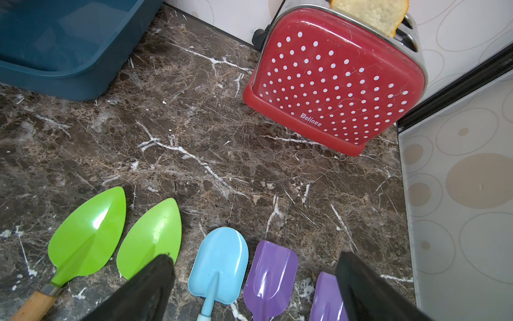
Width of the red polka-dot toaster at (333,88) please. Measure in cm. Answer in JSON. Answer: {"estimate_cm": 23.8}
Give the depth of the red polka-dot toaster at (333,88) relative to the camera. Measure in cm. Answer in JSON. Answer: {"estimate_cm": 28.1}
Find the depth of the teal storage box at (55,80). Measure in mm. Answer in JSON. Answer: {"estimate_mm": 236}
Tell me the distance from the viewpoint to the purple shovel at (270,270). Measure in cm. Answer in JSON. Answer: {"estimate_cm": 25.9}
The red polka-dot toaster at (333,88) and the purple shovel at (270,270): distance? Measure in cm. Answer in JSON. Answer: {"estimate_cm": 27.3}
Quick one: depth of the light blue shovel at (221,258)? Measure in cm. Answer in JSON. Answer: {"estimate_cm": 25.5}
